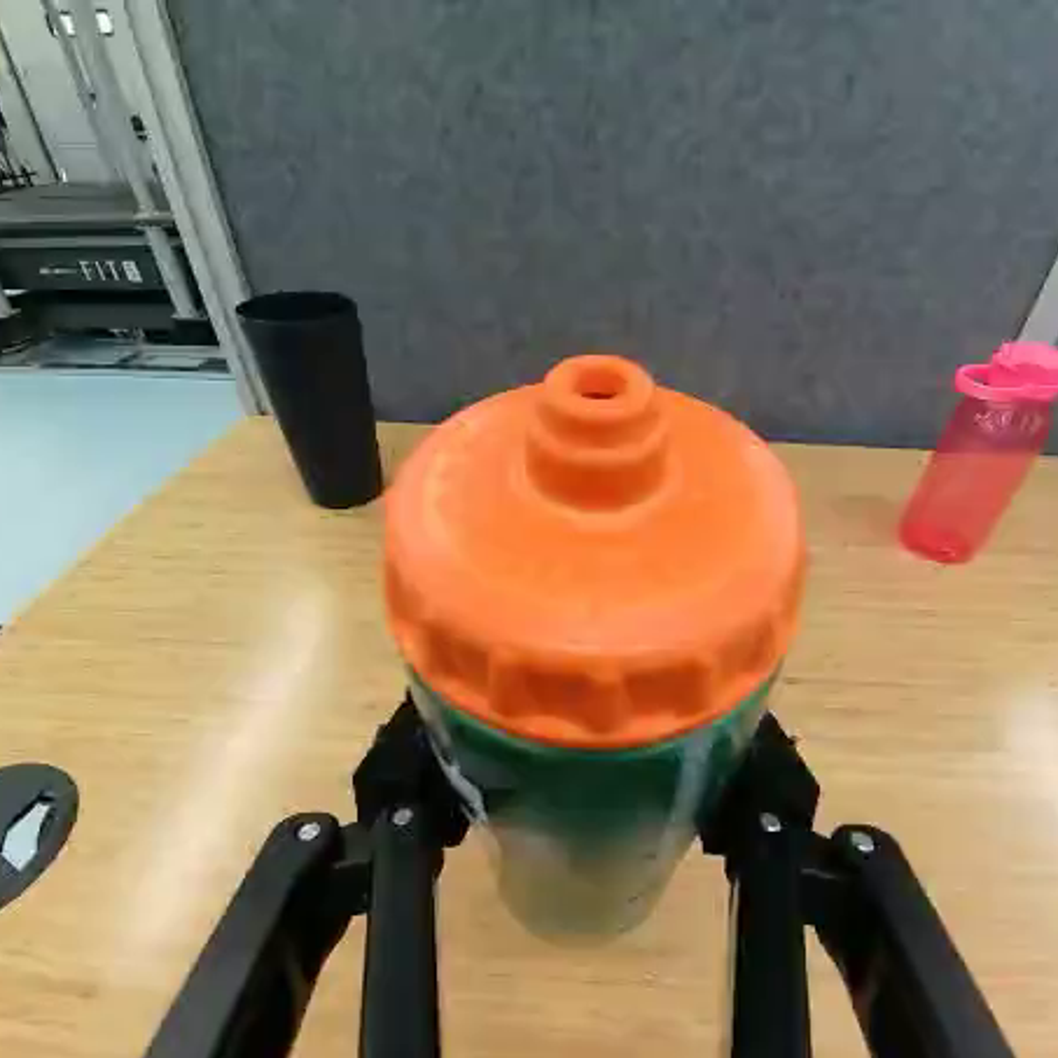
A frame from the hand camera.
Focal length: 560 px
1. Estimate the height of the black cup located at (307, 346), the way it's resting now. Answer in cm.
It stands 16 centimetres high.
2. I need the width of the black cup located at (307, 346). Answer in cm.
I'd estimate 8 centimetres.
